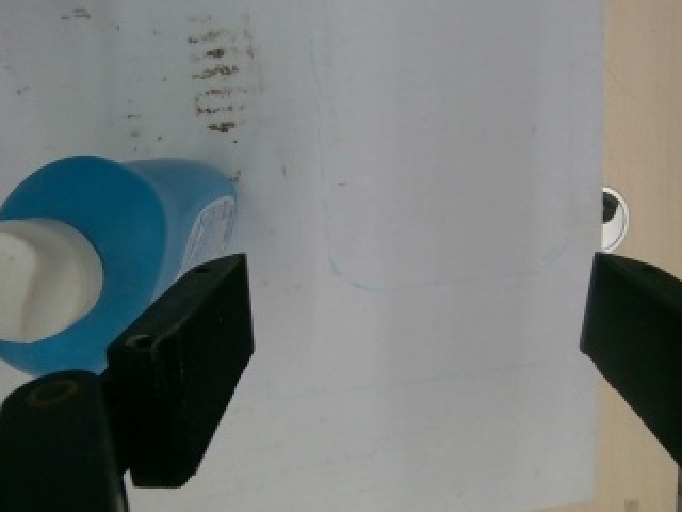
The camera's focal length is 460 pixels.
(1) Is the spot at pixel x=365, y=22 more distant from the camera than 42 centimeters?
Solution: no
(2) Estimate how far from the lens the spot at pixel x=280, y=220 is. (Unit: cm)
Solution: The depth is 31.8 centimeters.
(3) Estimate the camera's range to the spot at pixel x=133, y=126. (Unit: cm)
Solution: Roughly 30.3 centimeters.
